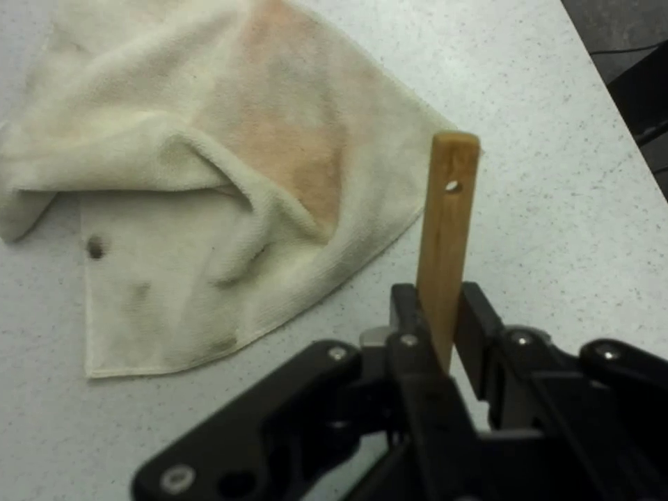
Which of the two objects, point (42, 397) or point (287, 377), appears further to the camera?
point (42, 397)

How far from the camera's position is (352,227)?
28.8cm

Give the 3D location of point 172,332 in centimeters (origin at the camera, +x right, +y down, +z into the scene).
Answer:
(-10.1, 5.1, 31.8)

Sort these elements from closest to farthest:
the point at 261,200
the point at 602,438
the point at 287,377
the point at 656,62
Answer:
the point at 602,438, the point at 287,377, the point at 261,200, the point at 656,62

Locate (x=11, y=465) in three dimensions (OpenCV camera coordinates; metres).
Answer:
(-0.211, 0.141, 0.336)

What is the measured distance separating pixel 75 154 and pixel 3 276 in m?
0.115

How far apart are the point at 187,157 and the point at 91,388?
0.164 metres

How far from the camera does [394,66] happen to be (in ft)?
1.005

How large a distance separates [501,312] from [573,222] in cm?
6.7

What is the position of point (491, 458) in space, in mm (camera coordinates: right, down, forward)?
(27, 36, 88)

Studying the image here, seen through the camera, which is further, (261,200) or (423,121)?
(423,121)

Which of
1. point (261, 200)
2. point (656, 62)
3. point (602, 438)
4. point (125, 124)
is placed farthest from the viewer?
point (656, 62)

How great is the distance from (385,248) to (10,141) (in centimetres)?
21.8

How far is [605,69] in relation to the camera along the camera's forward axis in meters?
1.119

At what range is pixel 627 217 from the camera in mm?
293

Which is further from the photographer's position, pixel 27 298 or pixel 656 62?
pixel 656 62

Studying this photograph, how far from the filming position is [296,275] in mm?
303

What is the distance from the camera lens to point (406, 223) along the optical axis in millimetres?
303

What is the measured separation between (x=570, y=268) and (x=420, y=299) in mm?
179

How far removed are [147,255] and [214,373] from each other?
8.6 cm

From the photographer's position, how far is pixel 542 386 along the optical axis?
100 millimetres

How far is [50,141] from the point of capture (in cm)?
28.9

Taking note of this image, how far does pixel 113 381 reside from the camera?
32.8cm
